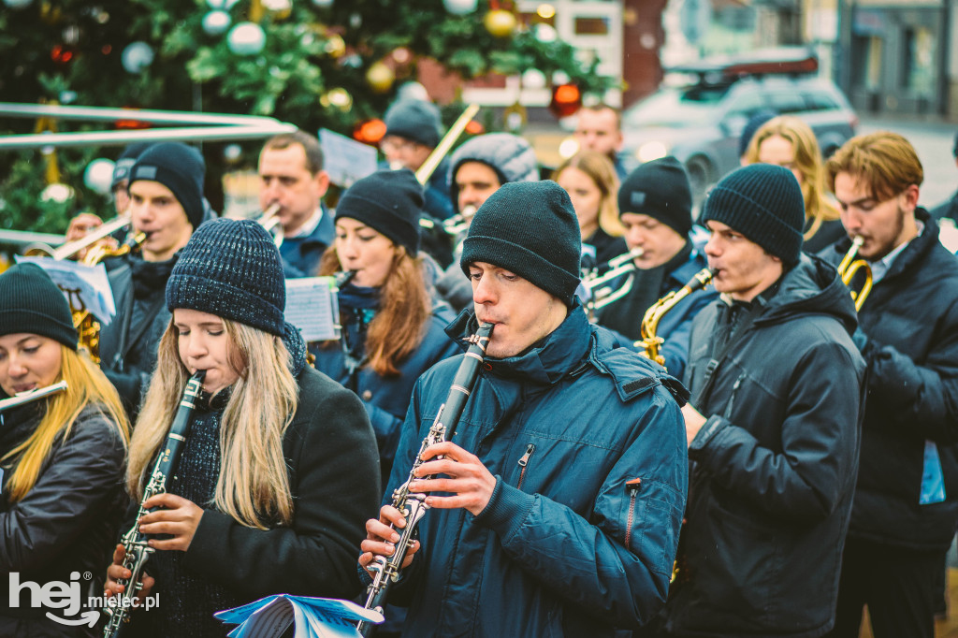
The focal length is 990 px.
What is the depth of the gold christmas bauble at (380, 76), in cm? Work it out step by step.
Edges: (380, 60), (380, 92)
Actual span: about 21.6 cm
Span in the image = 92 - 60 = 32 px
Distance = focal length * actual span / span in the image = 990 * 21.6 / 32 = 668.2 cm
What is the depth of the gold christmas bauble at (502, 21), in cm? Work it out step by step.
Edges: (483, 23), (516, 23)
Actual span: about 21.7 cm
Span in the image = 516 - 483 = 33 px
Distance = focal length * actual span / span in the image = 990 * 21.7 / 33 = 651.0 cm
